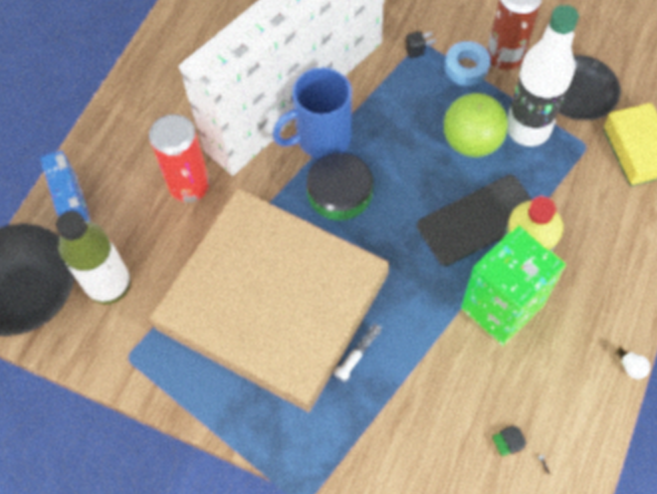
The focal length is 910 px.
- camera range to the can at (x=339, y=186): 114.0 cm
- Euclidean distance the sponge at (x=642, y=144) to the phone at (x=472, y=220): 24.0 cm
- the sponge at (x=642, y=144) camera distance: 115.3 cm
